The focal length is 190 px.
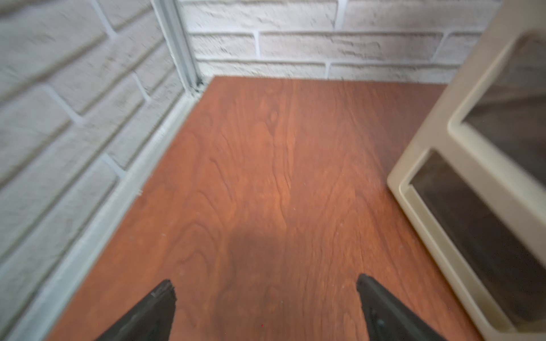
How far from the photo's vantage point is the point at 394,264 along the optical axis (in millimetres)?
176

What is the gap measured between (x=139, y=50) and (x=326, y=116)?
0.316m

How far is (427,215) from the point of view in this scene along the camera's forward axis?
0.177 meters

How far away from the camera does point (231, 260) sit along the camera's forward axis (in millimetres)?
187

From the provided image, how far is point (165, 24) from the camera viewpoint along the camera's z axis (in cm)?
34.7

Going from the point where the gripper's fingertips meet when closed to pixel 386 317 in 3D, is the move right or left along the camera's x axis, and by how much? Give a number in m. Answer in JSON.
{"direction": "right", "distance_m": 0.045}

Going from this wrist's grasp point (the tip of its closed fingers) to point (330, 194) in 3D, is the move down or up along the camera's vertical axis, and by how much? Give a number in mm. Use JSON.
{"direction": "up", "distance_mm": 30}

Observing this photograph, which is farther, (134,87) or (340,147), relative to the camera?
(134,87)

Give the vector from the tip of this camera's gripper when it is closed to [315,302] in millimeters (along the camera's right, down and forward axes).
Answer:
(39, 50, 67)

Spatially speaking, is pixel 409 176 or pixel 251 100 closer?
pixel 409 176

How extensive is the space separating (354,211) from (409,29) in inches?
12.47

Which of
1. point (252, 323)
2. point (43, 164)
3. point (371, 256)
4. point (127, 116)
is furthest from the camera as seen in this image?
point (127, 116)

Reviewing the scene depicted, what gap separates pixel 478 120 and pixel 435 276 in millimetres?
124

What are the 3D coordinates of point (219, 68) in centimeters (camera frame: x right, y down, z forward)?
(-10.8, -22.2, 42.0)

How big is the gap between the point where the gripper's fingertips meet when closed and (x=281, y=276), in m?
0.089

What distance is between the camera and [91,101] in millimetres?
244

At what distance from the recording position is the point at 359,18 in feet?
1.042

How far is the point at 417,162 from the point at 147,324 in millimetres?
224

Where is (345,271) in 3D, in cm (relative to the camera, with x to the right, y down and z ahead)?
(7.0, 8.2, 17.5)

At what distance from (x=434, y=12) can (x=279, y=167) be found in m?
0.336

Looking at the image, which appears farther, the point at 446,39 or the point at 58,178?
the point at 446,39

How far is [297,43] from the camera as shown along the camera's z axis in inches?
14.13

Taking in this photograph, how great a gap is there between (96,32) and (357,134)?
0.366 m

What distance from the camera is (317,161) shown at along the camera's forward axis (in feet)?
0.832

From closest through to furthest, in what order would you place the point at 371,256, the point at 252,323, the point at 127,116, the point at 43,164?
the point at 252,323 < the point at 371,256 < the point at 43,164 < the point at 127,116

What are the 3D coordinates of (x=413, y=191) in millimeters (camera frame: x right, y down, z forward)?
(144, 14, 191)

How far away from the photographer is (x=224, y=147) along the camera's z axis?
280 mm
